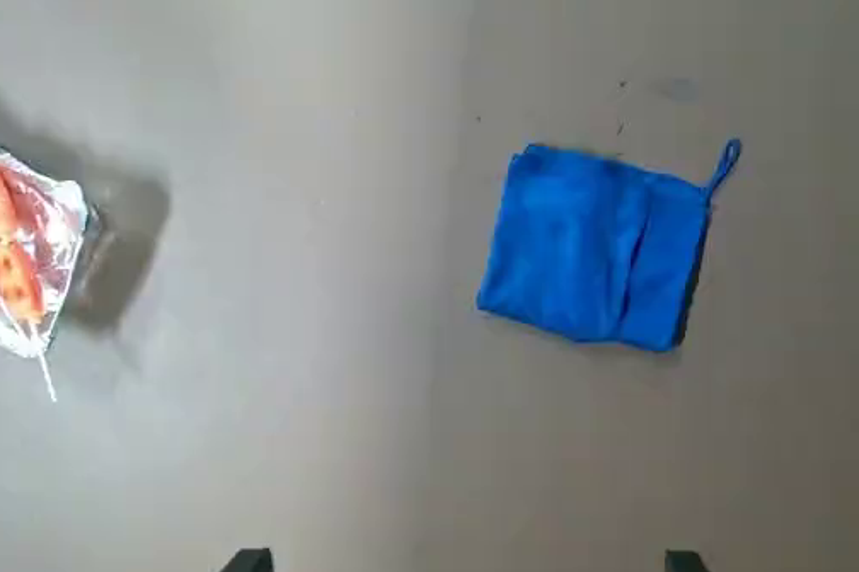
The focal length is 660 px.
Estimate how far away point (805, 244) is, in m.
0.55
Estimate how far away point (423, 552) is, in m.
0.60
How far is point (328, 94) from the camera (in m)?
0.55
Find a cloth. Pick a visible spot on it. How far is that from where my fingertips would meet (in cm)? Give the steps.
Where the fingertips would meet: pixel (474, 557), depth ≈ 15.6 cm
Cloth: pixel (597, 237), depth ≈ 54.5 cm
Ahead = object depth - fingertip depth = 54.5 - 15.6 = 38.9 cm
Right of the fingertips ≈ 8.0 cm
Down from the fingertips ≈ -12.8 cm
Total distance = √(ahead² + right² + down²) = √(38.9² + 8.0² + (-12.8)²) = 41.7 cm
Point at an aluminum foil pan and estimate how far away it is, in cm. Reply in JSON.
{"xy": [51, 205], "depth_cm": 56.4}
